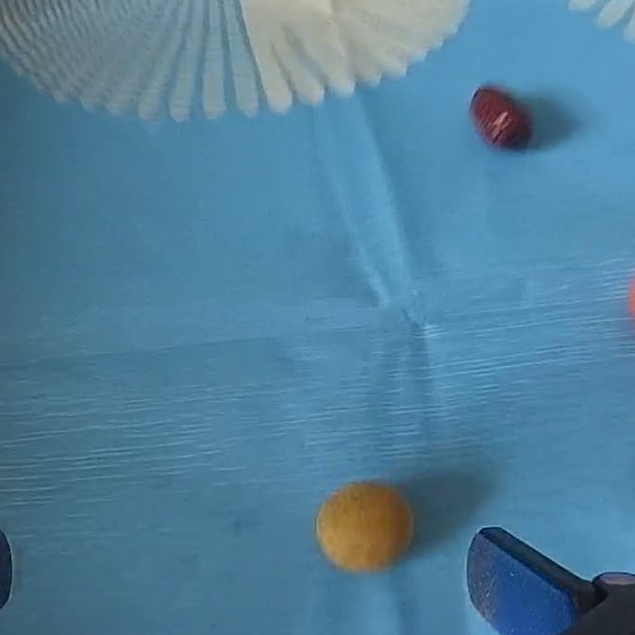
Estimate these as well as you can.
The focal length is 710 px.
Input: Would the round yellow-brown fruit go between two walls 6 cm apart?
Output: Yes
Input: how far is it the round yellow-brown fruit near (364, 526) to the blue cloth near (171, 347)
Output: My estimate is 8.9 cm.
